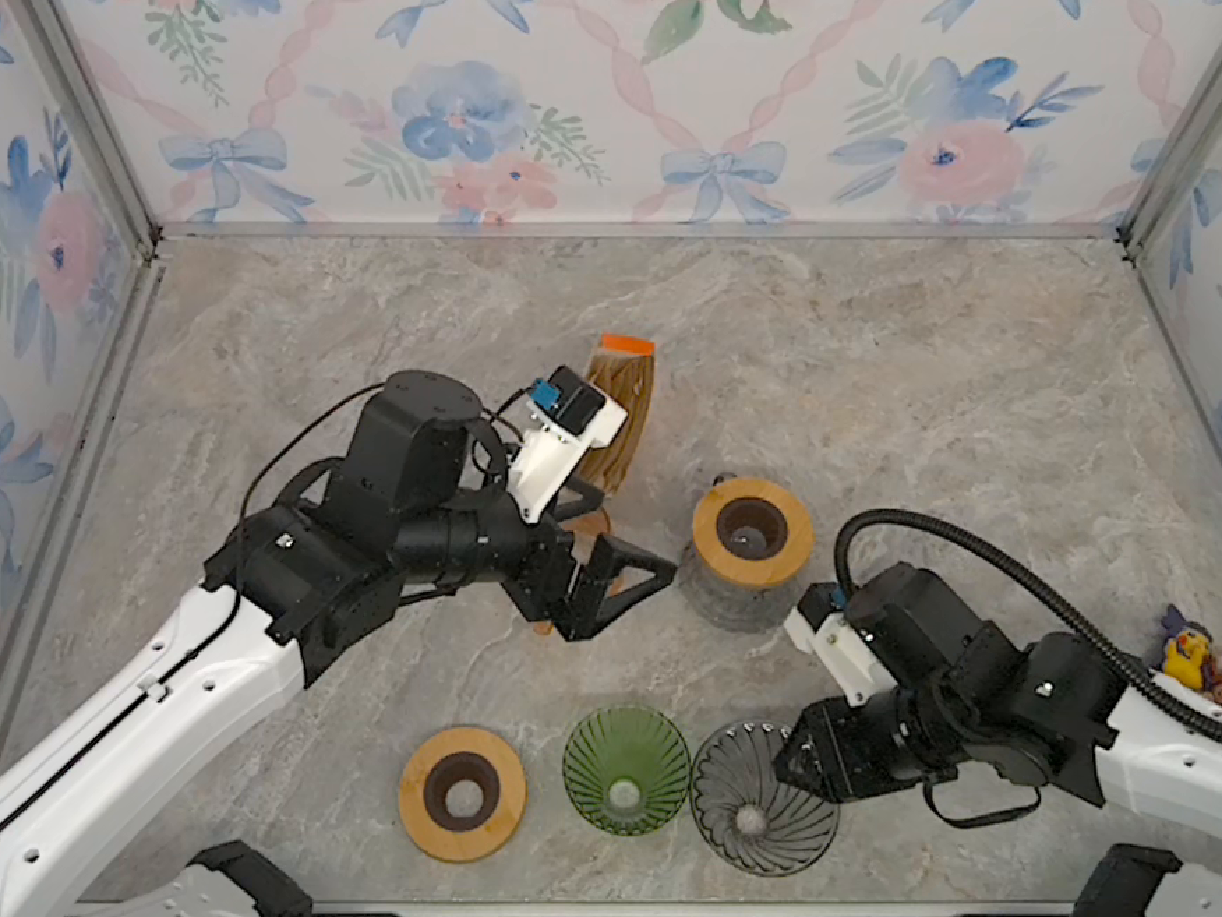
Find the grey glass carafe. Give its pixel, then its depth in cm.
(731, 605), 89.7 cm
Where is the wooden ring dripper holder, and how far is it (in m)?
(777, 567), 0.854 m
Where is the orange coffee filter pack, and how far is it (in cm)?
(622, 369), 101.0 cm
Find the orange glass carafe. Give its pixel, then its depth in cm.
(587, 535), 64.1 cm
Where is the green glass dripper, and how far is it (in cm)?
(627, 771), 83.2 cm
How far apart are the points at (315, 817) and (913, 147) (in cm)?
92.5
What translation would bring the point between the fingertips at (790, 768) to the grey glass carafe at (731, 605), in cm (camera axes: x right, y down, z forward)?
-3.1, -10.0, 9.8
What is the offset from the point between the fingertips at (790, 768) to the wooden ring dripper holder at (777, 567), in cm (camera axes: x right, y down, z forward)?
0.1, -14.2, 5.5
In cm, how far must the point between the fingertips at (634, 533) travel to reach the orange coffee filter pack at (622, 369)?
30.8
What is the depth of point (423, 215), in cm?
126.7
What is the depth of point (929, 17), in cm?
107.8
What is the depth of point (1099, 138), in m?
1.19
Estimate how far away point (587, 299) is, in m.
1.18
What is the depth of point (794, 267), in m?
1.22
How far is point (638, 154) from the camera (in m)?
1.21
